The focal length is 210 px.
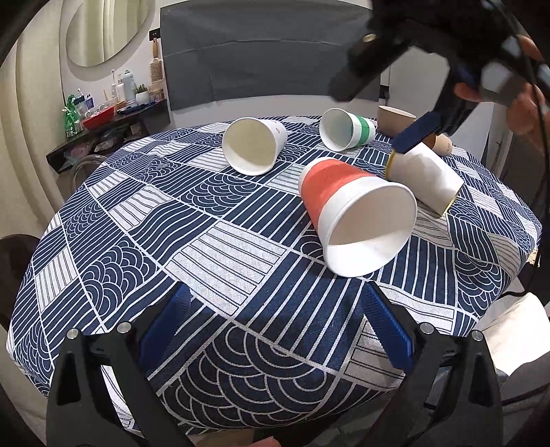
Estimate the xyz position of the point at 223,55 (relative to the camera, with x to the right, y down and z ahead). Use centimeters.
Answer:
(-24.1, -80.2, 75.0)

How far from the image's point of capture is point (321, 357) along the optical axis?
0.339 ft

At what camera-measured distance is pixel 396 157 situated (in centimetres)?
20.9

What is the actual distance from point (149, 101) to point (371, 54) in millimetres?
1089

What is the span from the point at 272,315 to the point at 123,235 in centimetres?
17.3

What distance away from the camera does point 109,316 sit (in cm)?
11.4

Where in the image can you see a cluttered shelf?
(102, 120)

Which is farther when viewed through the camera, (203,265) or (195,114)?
(195,114)

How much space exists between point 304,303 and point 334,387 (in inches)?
2.36

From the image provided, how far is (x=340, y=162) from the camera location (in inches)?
6.58

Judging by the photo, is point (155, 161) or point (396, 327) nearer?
point (396, 327)

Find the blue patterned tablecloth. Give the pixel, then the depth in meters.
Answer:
[213,248], 0.173 meters

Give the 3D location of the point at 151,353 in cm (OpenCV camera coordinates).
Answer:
(-4.9, 5.2, 6.3)

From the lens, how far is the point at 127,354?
0.161ft

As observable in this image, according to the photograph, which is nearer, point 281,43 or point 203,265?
point 203,265

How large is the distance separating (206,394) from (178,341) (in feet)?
0.128

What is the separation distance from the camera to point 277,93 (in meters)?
0.924

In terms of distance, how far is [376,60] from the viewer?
7.0cm

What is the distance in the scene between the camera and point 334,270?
13.9 centimetres
